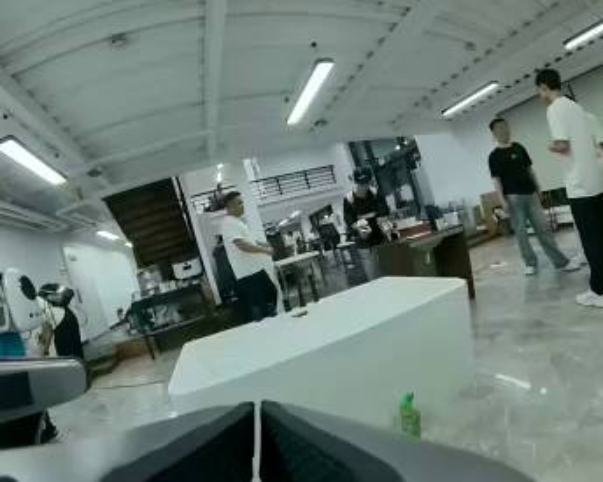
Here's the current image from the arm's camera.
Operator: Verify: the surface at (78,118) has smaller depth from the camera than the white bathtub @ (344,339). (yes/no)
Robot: No.
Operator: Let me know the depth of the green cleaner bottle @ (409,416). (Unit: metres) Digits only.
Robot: 1.01
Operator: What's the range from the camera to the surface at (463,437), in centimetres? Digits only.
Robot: 90
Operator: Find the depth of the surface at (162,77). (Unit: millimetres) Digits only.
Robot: 2237
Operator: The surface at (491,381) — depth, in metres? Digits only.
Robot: 1.21
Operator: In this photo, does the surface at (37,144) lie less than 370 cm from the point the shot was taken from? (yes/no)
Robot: Yes.
